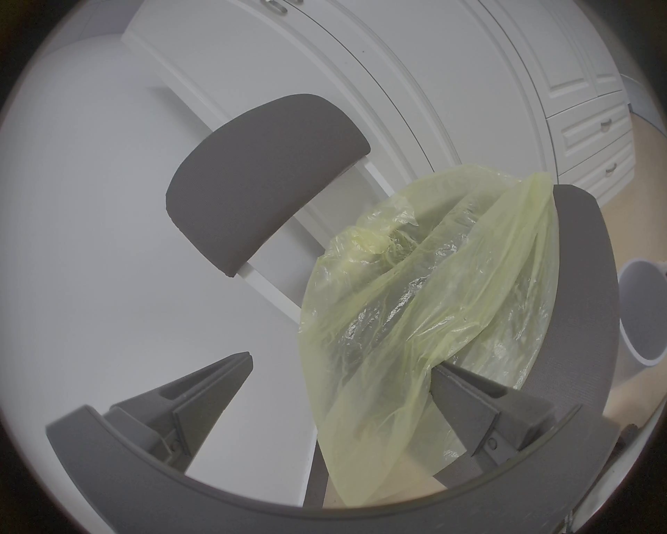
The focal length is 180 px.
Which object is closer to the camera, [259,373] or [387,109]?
[387,109]

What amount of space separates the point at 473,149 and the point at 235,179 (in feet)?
1.725

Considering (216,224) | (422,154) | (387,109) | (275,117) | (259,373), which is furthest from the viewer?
(259,373)

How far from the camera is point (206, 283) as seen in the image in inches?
17.63

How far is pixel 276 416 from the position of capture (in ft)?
1.374

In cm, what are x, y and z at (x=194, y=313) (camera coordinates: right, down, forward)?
(-36.2, 11.8, 38.8)

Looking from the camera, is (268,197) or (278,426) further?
(278,426)

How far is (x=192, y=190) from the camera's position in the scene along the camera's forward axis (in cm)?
21.1

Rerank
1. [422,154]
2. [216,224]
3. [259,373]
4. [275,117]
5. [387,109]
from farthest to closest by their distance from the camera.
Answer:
[259,373] > [422,154] > [387,109] > [275,117] > [216,224]

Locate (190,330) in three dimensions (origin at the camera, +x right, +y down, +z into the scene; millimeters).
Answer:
(-356, 157, 363)

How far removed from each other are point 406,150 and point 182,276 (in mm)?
658

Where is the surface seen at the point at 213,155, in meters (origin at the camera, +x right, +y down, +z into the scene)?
(-0.188, -0.177, 0.222)

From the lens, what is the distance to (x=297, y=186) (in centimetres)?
28.0

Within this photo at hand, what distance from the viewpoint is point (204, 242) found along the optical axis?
0.734 feet

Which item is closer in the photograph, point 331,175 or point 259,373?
point 331,175

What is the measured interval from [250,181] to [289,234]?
48.3 centimetres

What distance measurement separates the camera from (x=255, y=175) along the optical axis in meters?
0.249

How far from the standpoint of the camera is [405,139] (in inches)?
13.81

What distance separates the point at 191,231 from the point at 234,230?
0.065 metres

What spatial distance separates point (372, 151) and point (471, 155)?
0.256 metres

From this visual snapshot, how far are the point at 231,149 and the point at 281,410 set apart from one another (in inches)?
25.52

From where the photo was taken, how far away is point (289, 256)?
28.36 inches

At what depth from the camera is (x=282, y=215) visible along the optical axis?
0.926 ft
